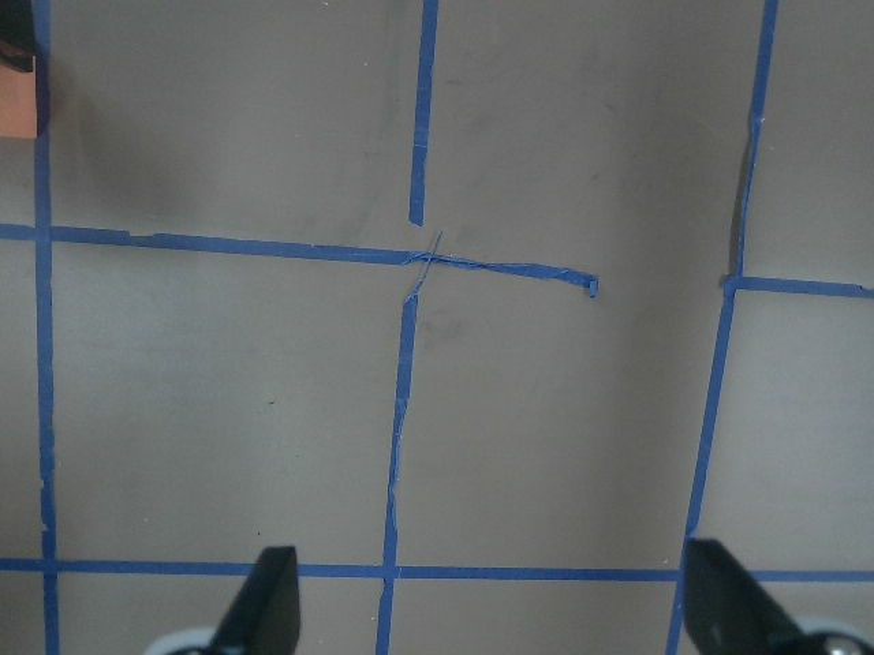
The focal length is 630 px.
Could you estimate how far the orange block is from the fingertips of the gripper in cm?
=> 40.3 centimeters.
